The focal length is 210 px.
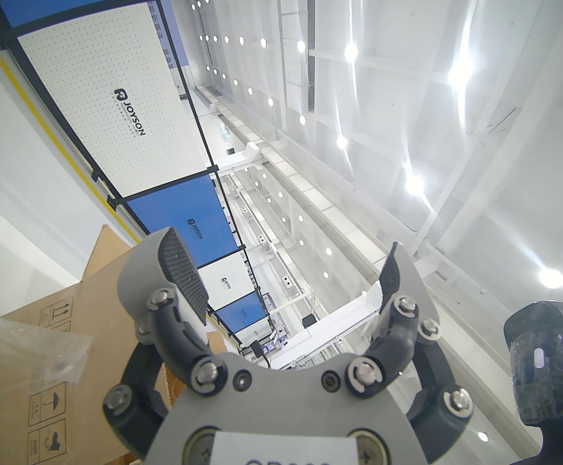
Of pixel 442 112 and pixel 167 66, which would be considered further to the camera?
pixel 442 112

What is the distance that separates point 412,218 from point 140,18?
7.408 m

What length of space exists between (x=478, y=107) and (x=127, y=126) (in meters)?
6.054

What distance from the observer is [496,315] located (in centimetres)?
503.6

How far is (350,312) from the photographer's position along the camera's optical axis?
715.9 cm

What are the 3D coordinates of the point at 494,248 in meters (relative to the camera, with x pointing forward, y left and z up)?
(4.681, -4.879, -0.360)

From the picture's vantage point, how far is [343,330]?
6.932 m

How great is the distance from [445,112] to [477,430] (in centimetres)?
932.1

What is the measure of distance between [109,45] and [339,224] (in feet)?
25.691

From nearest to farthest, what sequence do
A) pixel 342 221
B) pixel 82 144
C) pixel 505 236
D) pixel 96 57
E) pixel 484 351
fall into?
1. pixel 96 57
2. pixel 82 144
3. pixel 505 236
4. pixel 484 351
5. pixel 342 221

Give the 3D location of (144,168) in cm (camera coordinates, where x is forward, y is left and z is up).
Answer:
(212.4, 148.5, 67.1)

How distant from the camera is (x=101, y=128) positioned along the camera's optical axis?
1761 mm

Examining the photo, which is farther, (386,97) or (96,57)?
(386,97)

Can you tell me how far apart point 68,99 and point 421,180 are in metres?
7.046

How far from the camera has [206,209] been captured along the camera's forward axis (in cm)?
277.8

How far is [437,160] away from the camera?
5263 mm

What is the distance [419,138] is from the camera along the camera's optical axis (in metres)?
5.396

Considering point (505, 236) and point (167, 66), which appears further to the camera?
point (505, 236)

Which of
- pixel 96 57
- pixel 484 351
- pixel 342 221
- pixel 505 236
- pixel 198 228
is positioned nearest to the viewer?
pixel 96 57

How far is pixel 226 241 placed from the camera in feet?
10.914

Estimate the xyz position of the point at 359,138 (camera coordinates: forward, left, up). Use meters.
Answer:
(6.820, -2.347, 3.079)

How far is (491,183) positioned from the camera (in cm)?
425.7

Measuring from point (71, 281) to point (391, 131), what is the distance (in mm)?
7098
